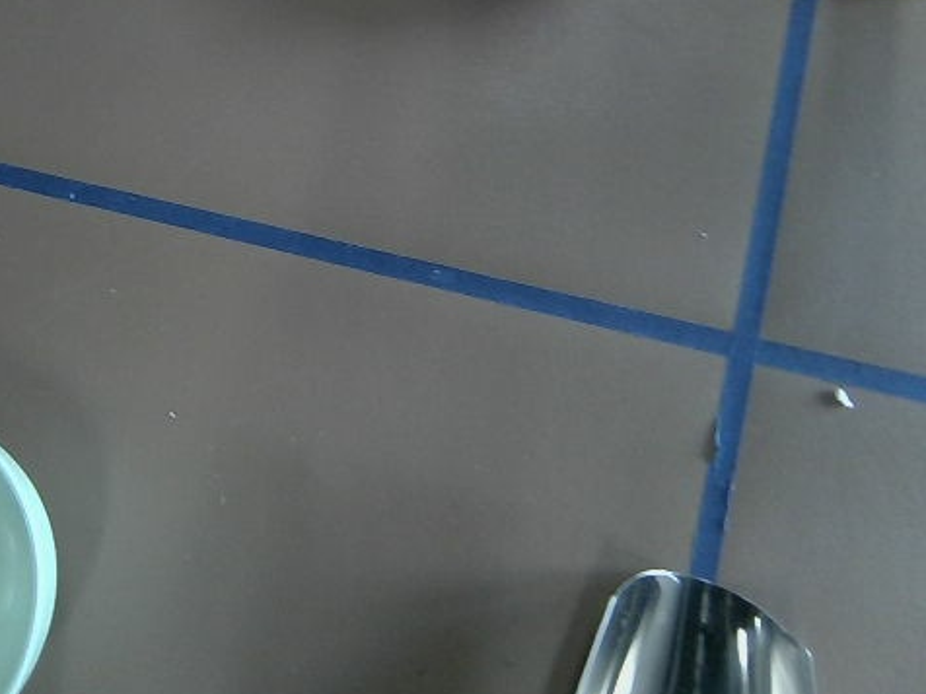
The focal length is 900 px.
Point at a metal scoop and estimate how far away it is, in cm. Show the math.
Pixel: (687, 654)
Edge pixels: (594, 647), (802, 647)
Size in pixels = 802 − 594 = 208 px
Physical size ≈ 7.2 cm
Depth = focal length × physical size ÷ size in pixels = 900 × 7.2 ÷ 208 = 31.2 cm
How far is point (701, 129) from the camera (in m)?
0.365
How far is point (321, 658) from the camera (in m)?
0.339
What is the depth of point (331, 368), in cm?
36.2
